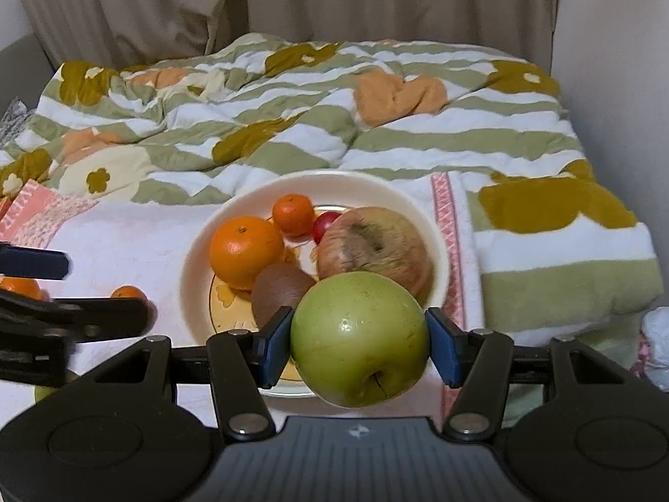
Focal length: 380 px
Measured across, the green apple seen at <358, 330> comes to 0.045 metres.
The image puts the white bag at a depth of 0.467 metres.
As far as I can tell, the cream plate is 0.272 metres from the camera.
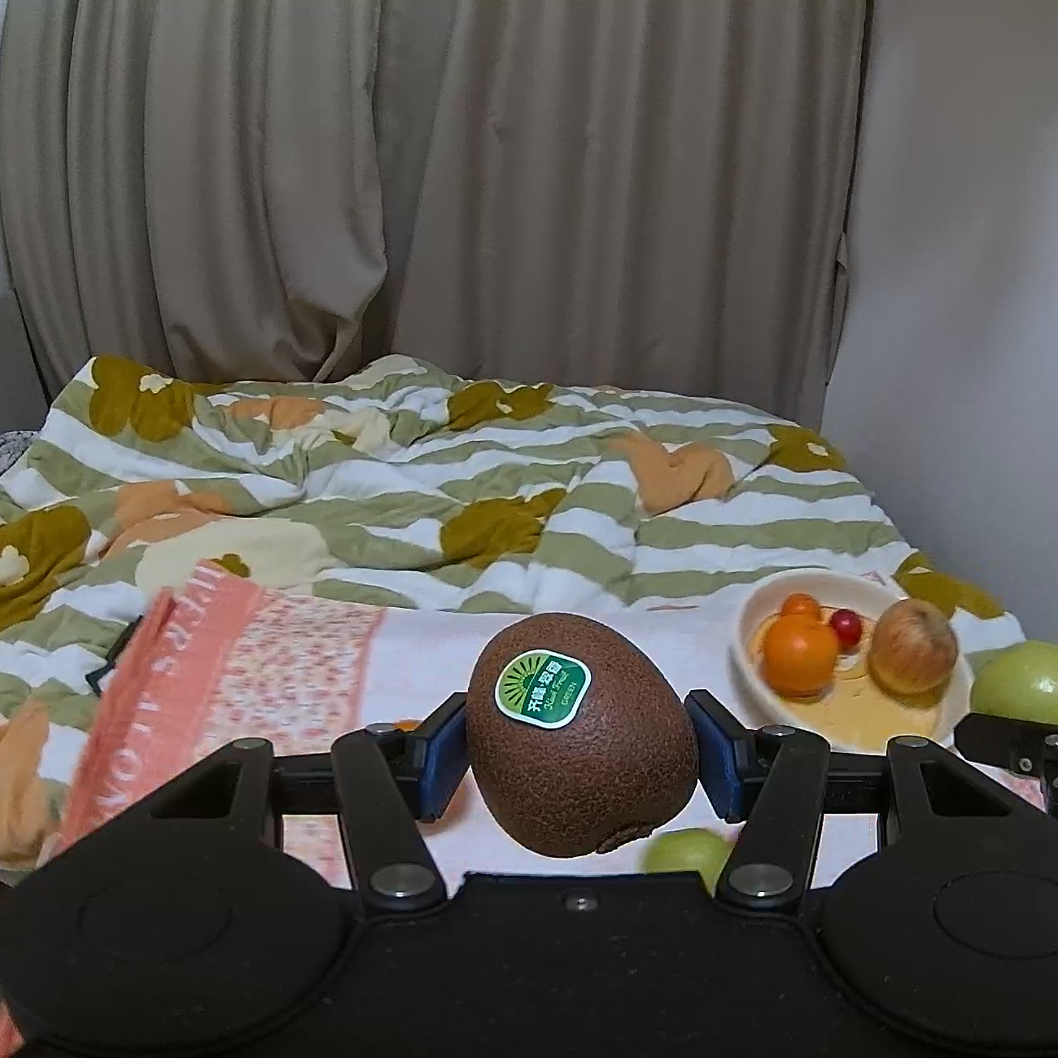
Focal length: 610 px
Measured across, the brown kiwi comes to 0.048 metres.
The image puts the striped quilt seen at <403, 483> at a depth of 0.919 metres.
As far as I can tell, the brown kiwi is 0.118 metres from the camera.
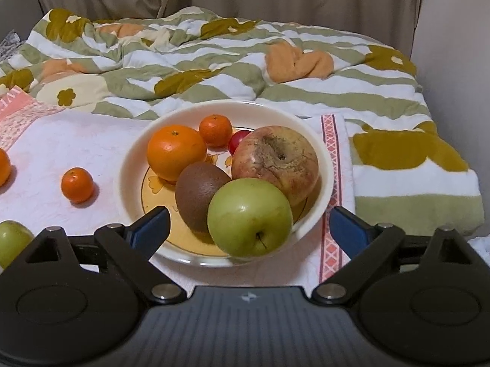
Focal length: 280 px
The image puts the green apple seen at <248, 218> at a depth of 0.159 metres.
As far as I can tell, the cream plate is 0.257 metres from the camera.
